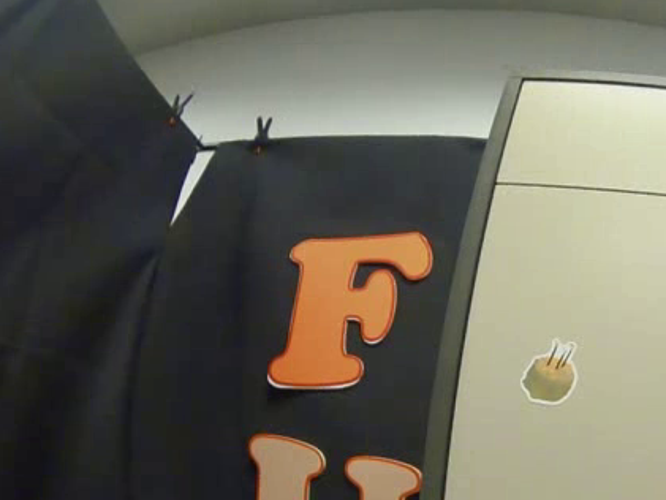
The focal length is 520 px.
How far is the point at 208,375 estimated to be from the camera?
0.93 metres

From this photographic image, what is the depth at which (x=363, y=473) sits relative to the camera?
753 mm

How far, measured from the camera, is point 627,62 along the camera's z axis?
155.4cm

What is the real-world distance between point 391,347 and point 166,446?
478 mm

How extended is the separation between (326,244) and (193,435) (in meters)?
0.47

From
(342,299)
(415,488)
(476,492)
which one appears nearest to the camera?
(476,492)

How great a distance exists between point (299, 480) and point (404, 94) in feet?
4.98

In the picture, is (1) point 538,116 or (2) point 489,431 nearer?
(2) point 489,431

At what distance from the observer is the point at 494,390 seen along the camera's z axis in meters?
0.32

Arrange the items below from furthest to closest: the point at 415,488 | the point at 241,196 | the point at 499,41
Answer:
1. the point at 499,41
2. the point at 241,196
3. the point at 415,488

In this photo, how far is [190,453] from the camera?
33.64 inches

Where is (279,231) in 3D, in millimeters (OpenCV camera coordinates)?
(-112, -43, 1035)

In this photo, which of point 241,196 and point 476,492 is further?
point 241,196

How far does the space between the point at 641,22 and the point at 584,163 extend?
6.265 ft

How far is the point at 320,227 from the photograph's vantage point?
1009mm

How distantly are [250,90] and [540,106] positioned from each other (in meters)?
1.93

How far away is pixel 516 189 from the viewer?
0.40m

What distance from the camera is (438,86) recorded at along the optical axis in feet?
5.87

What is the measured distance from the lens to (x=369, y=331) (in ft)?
2.82

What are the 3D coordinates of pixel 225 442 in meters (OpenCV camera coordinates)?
(-0.229, 0.366, 0.872)

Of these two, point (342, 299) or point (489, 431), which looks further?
point (342, 299)

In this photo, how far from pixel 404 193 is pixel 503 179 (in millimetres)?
574

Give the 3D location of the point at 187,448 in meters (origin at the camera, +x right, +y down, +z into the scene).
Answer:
(-0.306, 0.370, 0.857)
